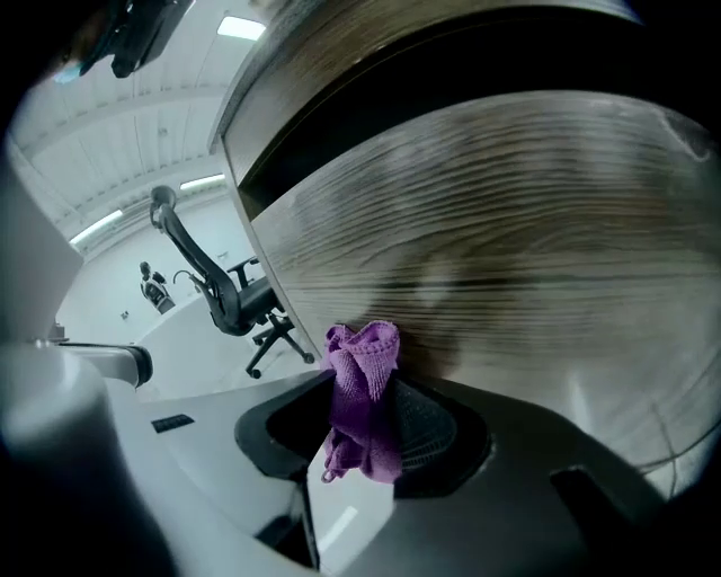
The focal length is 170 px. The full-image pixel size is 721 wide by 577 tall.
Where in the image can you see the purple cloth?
(363, 355)

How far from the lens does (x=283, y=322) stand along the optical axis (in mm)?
1038

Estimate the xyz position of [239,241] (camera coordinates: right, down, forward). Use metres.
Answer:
(-3.214, -1.220, 3.859)

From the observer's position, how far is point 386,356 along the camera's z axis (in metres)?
0.09

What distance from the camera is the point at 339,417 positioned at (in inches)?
3.29

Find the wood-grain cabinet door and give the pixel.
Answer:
(518,237)

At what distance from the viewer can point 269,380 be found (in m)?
0.84

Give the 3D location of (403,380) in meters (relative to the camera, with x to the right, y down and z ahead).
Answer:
(0.023, 0.051, 0.086)

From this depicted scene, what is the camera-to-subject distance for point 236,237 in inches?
148.68

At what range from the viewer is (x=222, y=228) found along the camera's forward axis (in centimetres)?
347.6

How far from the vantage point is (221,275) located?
621mm

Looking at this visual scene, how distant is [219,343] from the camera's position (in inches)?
39.55
